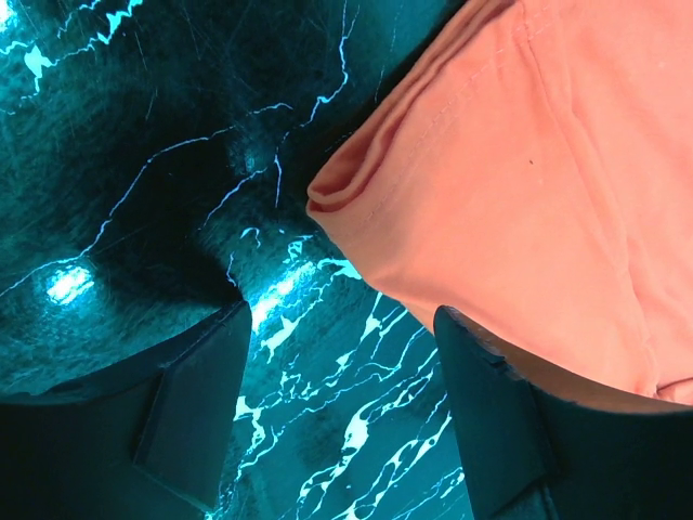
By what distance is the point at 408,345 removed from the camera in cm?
20.7

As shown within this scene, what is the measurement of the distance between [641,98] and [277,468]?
0.247 m

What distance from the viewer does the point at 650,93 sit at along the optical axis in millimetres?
196

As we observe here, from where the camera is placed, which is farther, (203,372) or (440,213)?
(440,213)

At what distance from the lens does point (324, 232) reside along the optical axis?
0.509ft

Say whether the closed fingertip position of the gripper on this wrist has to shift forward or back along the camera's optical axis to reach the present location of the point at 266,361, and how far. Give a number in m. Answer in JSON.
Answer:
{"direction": "forward", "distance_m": 0.023}

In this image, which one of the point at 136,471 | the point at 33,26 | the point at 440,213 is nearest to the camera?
the point at 136,471

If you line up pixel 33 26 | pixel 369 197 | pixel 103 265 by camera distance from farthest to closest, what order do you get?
pixel 369 197 → pixel 103 265 → pixel 33 26

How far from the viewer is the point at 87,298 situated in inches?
5.09

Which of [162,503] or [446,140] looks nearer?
[162,503]

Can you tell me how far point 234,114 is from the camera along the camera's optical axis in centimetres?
12.4

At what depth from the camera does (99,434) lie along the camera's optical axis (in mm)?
60

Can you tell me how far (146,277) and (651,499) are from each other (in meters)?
0.134

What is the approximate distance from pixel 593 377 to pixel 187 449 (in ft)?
0.985

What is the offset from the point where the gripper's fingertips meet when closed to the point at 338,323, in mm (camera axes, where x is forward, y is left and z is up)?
(31, 2, -6)

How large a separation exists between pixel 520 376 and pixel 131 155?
0.113 metres

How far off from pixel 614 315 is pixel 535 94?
17.7cm

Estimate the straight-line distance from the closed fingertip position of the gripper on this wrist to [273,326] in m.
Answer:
0.032

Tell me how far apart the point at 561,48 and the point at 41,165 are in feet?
0.594

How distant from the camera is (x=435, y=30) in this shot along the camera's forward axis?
14.0 cm

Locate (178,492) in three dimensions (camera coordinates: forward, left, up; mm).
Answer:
(88, 36, -48)

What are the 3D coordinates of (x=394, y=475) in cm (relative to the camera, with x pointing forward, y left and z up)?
(25.8, -2.9, -13.0)

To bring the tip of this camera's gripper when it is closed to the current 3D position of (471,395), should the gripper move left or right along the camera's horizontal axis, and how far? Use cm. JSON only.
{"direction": "right", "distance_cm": 3.4}

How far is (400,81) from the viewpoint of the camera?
0.468ft

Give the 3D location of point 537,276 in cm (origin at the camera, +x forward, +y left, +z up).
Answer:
(22.0, -9.9, -0.7)

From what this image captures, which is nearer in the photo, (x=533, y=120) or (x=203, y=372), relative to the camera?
(x=203, y=372)

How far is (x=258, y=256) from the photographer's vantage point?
5.85 inches
